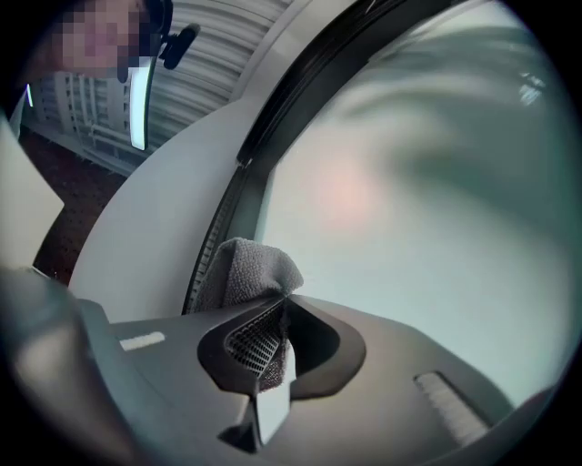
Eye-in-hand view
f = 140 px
Could you tell me how far apart point (298, 226) and point (321, 229) really are? Roughly is fine. Spell it out.

Four centimetres

Point (321, 229) and point (395, 288): which is further from the camera?

Point (321, 229)

From point (273, 185), how far is point (371, 182)? Roughly is fine. Spell it out.

Twenty-six centimetres

